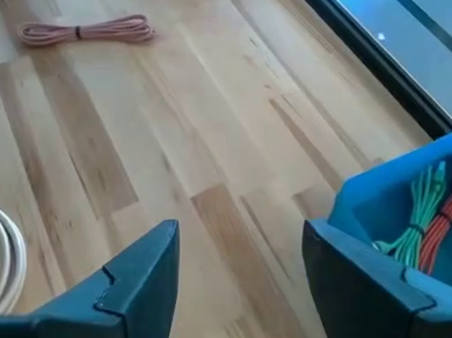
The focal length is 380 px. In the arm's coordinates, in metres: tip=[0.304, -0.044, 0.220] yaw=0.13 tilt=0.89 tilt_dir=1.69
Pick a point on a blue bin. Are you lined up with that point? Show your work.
Blue bin: at (449, 211)
Spot straight below the gripper: (220, 334)
Offset right in the picture ~ 0.216 m
Offset up in the picture ~ 0.106 m
Picture right, in the arm's axes = (cos(yaw), sin(yaw)) = (cos(0.13), sin(0.13)) = (0.992, 0.130)
Picture up, in the arm's axes = (-sin(yaw), cos(yaw)) = (-0.130, 0.992)
Move = offset right * picture right + offset up * picture up = 0.216 * (0.992, 0.130) + 0.106 * (-0.130, 0.992) = (0.200, 0.133) m
Target = tip + move = (0.304, -0.044) + (0.200, 0.133) = (0.504, 0.089) m
Distance to move = sqrt(0.200**2 + 0.133**2) = 0.240 m
Lined up (within 0.02 m)? 0.240 >= 0.02, so no
